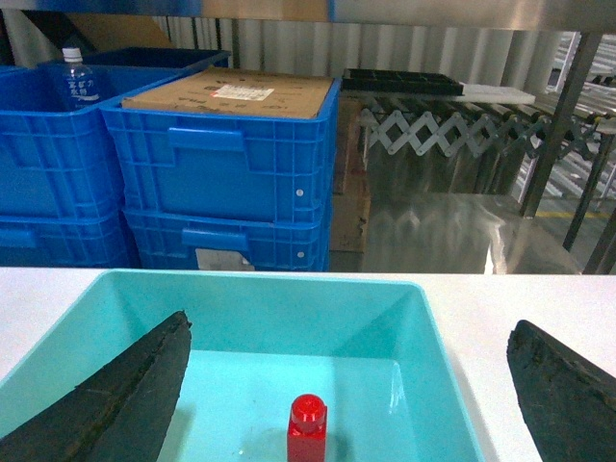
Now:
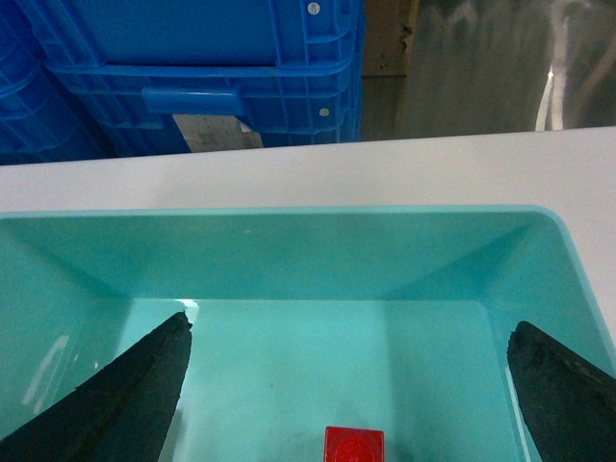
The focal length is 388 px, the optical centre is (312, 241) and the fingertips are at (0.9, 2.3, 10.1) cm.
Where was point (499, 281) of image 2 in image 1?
[400, 338]
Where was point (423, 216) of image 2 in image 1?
[350, 284]
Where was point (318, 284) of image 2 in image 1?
[290, 338]
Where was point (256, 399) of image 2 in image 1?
[243, 409]
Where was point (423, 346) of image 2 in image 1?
[356, 382]
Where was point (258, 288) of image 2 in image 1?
[251, 340]
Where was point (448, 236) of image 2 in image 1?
[366, 300]
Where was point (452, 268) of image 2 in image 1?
[372, 327]
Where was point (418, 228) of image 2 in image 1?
[349, 293]
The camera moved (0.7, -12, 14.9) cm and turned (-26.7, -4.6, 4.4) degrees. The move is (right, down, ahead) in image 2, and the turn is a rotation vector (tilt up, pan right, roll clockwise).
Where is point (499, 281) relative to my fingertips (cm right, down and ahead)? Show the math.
Same point in image 1: (400, 338)
Lens distortion: small
Corrected for the turn = (400, 338) rotated by (26.7, 4.6, -4.4) degrees = (434, 145)
Shift in y = 145 − 281 = -136 px
Pixels from centre = 145 − 241 = -96 px
Depth = (focal length × move down − pixels from centre × move ahead) ÷ shift = (388 × (-12) − (-96) × 14.9) ÷ (-136) = (-4656 − (-1430.4)) ÷ (-136) = -3225.6 ÷ (-136) = 23.7 cm
Right of the camera = (x − centre x) × depth ÷ focal length = (499 − 312) × 23.7 ÷ 388 = 11.4 cm
Down from the camera = (y − centre y) × depth ÷ focal length = (281 − 241) × 23.7 ÷ 388 = 2.4 cm
Offset = (right, down, depth) − fingertips = (11.4, 2.4, 23.7) − (0.9, 2.3, 10.1) = (10.5, 0.1, 13.6) cm
Would closing now pinch that exact spot? no
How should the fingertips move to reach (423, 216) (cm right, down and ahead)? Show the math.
Same point in image 1: (350, 284)
Lens distortion: small
Corrected for the turn = (350, 284) rotated by (26.7, 4.6, -4.4) degrees = (382, 92)
Shift in y = 92 − 216 = -124 px
Pixels from centre = 92 − 241 = -149 px
Depth = (focal length × move down − pixels from centre × move ahead) ÷ shift = (388 × (-12) − (-149) × 14.9) ÷ (-124) = (-4656 − (-2220.1)) ÷ (-124) = -2435.9 ÷ (-124) = 19.6 cm
Right of the camera = (x − centre x) × depth ÷ focal length = (423 − 312) × 19.6 ÷ 388 = 5.6 cm
Down from the camera = (y − centre y) × depth ÷ focal length = (216 − 241) × 19.6 ÷ 388 = -1.3 cm
Offset = (right, down, depth) − fingertips = (5.6, -1.3, 19.6) − (0.9, 2.3, 10.1) = (4.7, -3.6, 9.5) cm
Would closing now pinch that exact spot? no
